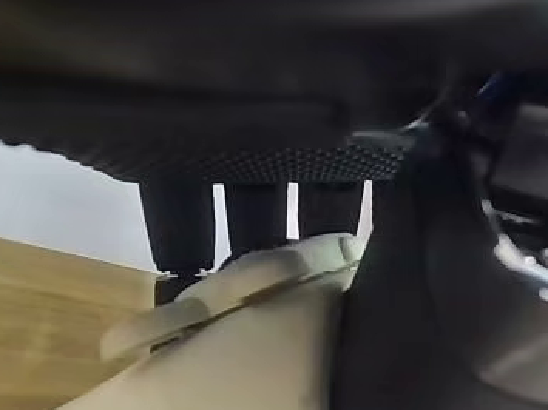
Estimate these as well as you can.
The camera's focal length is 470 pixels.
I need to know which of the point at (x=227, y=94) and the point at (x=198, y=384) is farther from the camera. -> The point at (x=198, y=384) is the farther one.
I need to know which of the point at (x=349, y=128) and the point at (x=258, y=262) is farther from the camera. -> The point at (x=258, y=262) is the farther one.
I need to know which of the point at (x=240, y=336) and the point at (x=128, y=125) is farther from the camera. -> The point at (x=240, y=336) is the farther one.
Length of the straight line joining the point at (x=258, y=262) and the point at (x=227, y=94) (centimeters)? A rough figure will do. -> I get 6 cm.
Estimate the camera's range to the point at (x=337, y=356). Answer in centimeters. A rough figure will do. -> Roughly 8 cm from the viewpoint.
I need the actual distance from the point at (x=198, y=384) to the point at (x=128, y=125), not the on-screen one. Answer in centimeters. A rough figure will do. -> That's roughly 5 cm.
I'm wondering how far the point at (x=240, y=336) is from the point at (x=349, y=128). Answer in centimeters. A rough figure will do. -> That's roughly 5 cm.
